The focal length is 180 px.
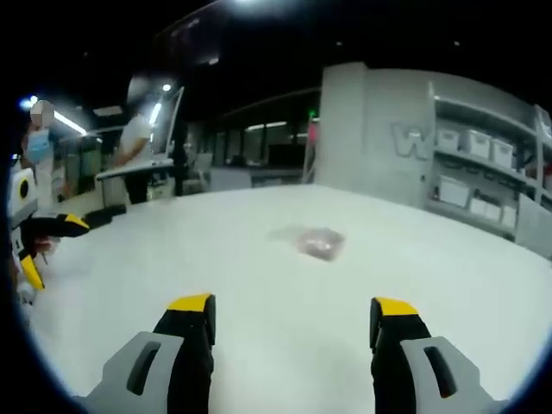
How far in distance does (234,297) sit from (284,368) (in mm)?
96

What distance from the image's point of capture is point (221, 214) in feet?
1.438

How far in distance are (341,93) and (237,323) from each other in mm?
3260

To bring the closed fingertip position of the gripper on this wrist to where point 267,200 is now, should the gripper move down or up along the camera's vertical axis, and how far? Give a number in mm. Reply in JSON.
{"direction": "up", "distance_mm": 100}

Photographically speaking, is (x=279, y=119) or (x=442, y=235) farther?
(x=279, y=119)

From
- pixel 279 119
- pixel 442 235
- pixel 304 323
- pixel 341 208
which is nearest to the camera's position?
pixel 304 323

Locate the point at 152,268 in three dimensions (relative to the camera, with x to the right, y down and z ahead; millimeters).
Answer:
(-185, 75, 190)

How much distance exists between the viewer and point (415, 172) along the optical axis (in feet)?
6.456

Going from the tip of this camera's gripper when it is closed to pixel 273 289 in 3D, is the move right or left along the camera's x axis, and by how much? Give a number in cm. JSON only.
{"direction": "left", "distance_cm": 2.7}

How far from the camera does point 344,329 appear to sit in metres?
0.139

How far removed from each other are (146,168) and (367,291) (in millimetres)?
629

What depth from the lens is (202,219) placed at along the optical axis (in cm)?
38.7

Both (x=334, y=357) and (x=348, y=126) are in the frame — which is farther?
(x=348, y=126)

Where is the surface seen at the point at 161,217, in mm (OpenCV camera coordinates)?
(-310, 10, 371)

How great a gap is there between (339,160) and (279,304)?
113.12 inches

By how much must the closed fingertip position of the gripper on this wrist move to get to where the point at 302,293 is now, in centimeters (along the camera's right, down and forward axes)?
(0.5, 3.5, 6.3)

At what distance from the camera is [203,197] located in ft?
1.991

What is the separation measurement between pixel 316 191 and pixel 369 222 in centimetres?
45.9

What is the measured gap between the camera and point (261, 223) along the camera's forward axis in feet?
1.294

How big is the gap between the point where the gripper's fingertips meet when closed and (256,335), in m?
0.063

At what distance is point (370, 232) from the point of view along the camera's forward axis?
38.7 cm

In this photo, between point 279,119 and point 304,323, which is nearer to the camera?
point 304,323

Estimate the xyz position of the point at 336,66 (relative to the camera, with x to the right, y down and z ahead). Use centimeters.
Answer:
(86.5, -258.6, 234.3)

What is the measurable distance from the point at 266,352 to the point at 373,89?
313.9 cm

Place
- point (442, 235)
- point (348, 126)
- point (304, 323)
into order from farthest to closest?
point (348, 126) > point (442, 235) > point (304, 323)

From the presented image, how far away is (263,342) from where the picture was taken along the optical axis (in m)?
0.123

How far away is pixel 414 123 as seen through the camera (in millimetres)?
1826
